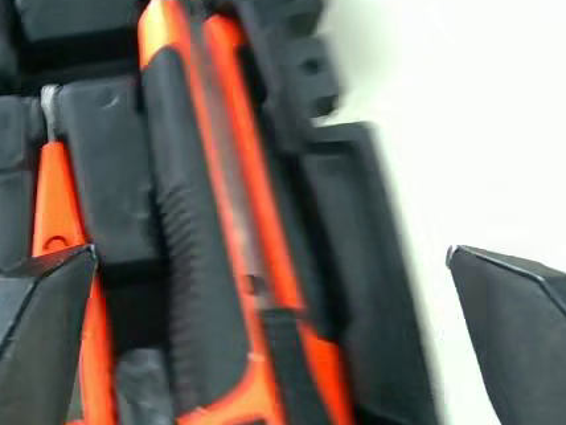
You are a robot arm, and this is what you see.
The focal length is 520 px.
Which of these is closer to the viewer: the point at column 148, row 188 or the point at column 282, row 397?
Answer: point at column 282, row 397
How far away does the orange-and-black utility knife seen at column 221, row 248 sit from the point where this was shot, in millimetres? Digits only.
Answer: 113
does the point at column 397, row 231 exceed 200 mm in distance from the camera
Answer: No.
Give me the depth of the point at column 42, row 280. I need it in millimetres. Digits only.
Answer: 73
I'd like the distance from the camera to the point at column 275, row 17. I need it in millimetres. Digits only.
Answer: 143
How far does the point at column 184, row 331 lie from the point of view of this shot, in millimetres? Digits only.
Answer: 110
distance from camera to the point at column 290, row 209, in millimetres? Digits only.
Answer: 128
